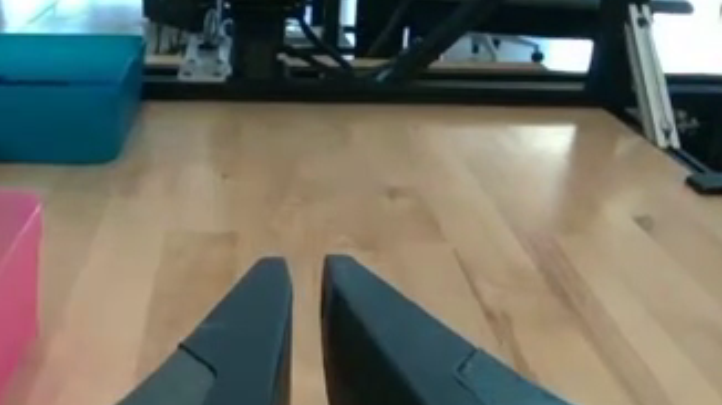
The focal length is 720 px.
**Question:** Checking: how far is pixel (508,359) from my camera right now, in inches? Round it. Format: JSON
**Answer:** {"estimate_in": 15}

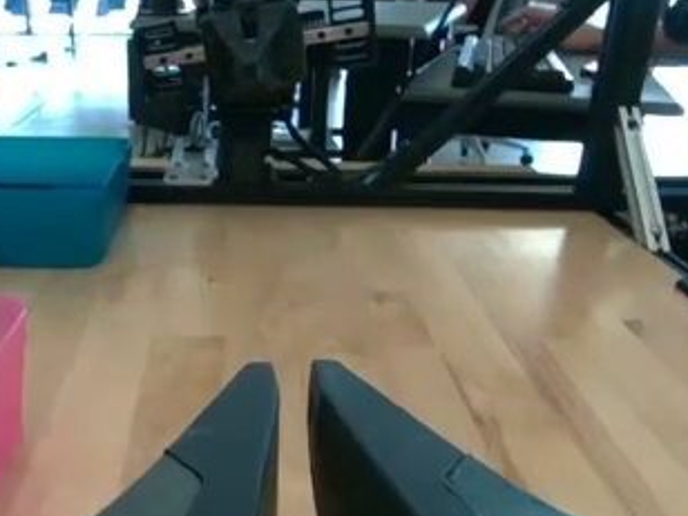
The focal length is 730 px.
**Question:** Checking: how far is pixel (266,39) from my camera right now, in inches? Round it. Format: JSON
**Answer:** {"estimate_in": 20}

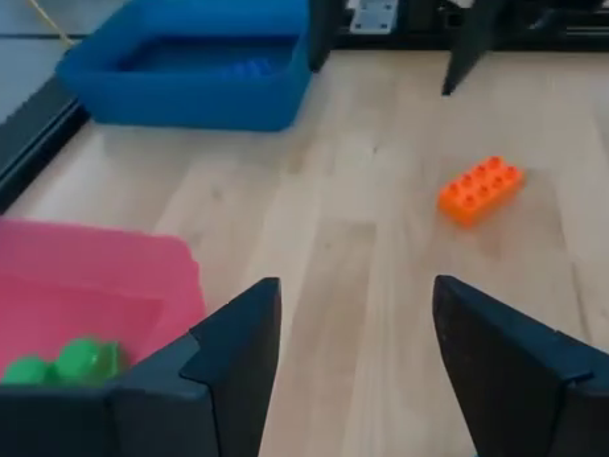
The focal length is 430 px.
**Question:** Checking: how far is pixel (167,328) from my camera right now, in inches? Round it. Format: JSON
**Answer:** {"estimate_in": 12}

